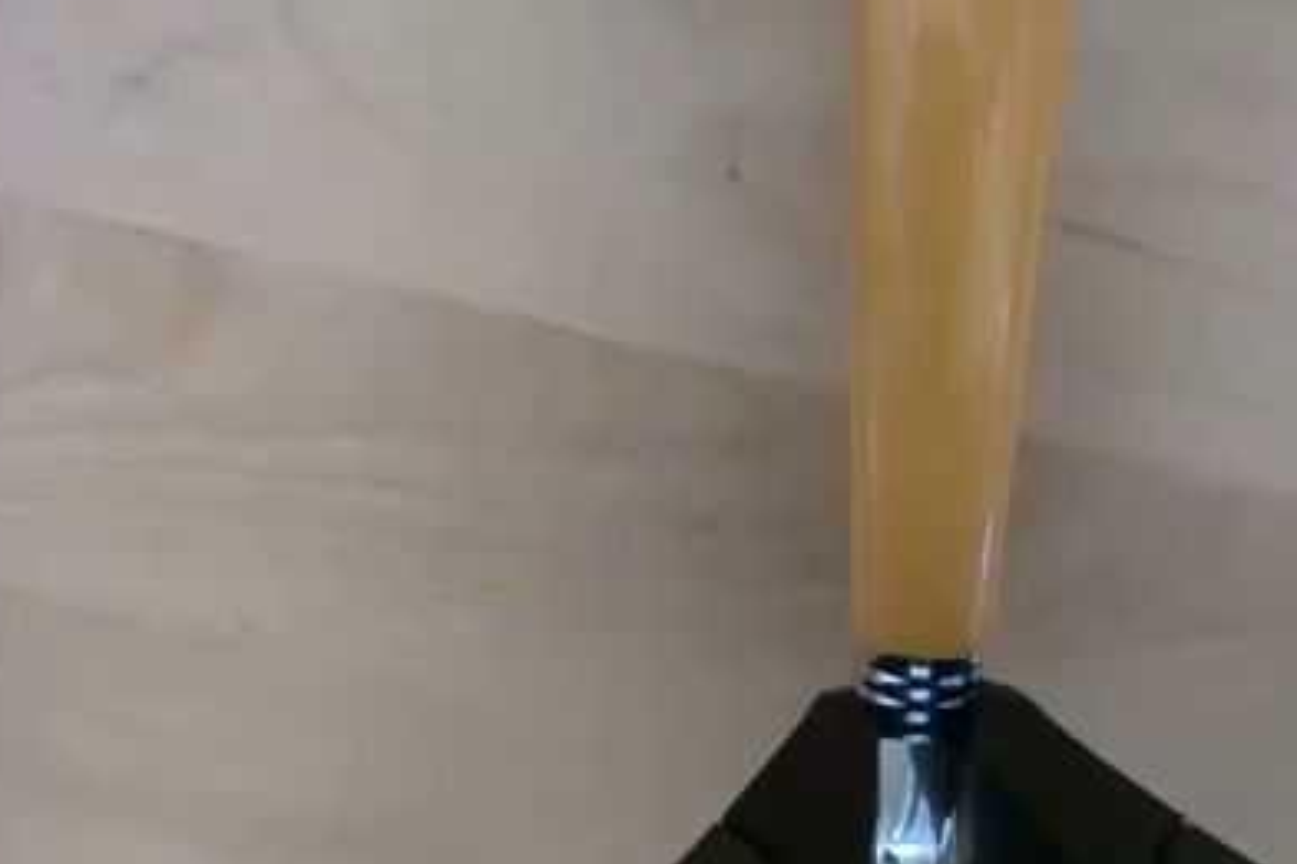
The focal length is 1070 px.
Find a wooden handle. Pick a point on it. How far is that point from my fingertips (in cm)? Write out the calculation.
Where the fingertips would meet: pixel (907, 728), depth ≈ 10.9 cm
Wooden handle: pixel (964, 4), depth ≈ 8.2 cm
Ahead = object depth - fingertip depth = 8.2 - 10.9 = -2.7 cm
Right of the fingertips ≈ 0.2 cm
Down from the fingertips ≈ -6.0 cm
Total distance = √(ahead² + right² + down²) = √((-2.7)² + 0.2² + (-6.0)²) = 6.6 cm
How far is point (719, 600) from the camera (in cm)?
12.2
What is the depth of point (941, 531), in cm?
9.5
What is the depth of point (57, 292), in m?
0.116
